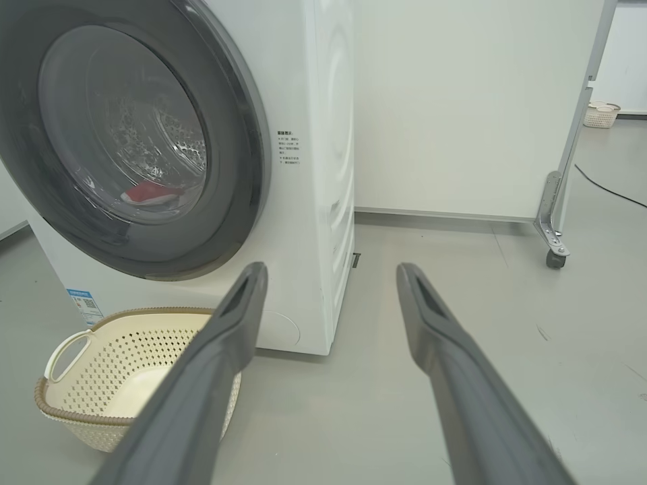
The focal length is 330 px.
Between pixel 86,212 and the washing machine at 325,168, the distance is 40.4 centimetres.
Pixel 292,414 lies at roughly 55.4 centimetres from the camera.
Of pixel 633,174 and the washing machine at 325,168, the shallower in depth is the washing machine at 325,168.
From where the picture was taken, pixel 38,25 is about 42.3 centimetres away.
